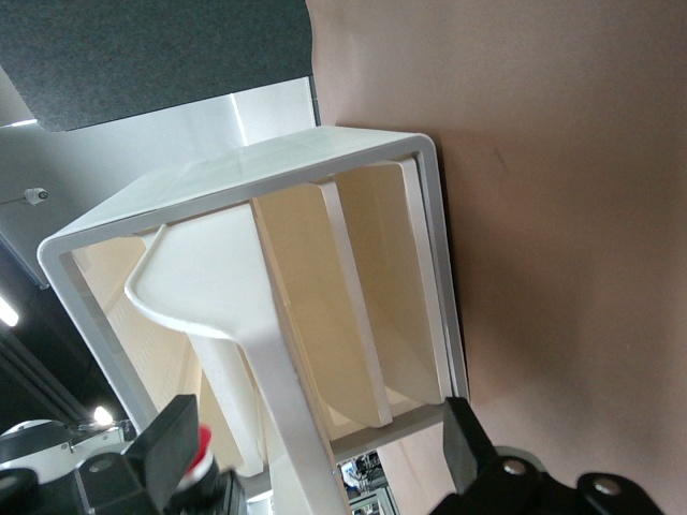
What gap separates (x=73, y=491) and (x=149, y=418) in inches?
10.83

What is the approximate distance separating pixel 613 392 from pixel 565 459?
92 mm

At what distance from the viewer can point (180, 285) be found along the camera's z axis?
234mm

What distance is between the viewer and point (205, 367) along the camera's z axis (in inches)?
13.26

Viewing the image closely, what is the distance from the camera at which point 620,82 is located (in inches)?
6.27

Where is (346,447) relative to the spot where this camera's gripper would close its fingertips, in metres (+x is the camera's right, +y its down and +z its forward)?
(0.010, 0.121, 0.244)

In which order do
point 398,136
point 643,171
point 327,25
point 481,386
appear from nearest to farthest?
point 643,171 → point 398,136 → point 481,386 → point 327,25

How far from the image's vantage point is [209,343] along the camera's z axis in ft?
1.08

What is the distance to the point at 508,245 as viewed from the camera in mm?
270

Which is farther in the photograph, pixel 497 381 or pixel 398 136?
pixel 497 381

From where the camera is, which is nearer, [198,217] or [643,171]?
[643,171]

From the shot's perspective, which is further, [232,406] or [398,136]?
[232,406]

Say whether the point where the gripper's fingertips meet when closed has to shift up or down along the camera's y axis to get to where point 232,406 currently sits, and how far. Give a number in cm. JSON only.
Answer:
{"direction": "down", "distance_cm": 6.2}

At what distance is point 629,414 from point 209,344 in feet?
0.92

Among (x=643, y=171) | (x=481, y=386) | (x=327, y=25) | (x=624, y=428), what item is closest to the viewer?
(x=643, y=171)

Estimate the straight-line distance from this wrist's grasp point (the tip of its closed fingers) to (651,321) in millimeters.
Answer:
146

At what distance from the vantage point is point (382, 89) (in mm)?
406

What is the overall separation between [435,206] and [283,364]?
189 millimetres

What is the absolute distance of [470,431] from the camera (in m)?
0.12

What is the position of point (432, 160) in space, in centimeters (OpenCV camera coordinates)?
(6.5, -7.8, 32.0)

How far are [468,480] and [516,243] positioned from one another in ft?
0.57

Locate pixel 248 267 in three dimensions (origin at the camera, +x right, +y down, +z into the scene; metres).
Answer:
(-0.057, 0.003, 0.241)

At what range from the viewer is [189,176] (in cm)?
40.4

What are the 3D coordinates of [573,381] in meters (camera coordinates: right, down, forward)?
(0.133, 0.070, 0.242)

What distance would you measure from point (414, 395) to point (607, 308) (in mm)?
275

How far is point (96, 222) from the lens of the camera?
284mm

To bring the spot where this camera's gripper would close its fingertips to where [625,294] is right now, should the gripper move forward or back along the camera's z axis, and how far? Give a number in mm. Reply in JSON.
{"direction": "forward", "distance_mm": 22}
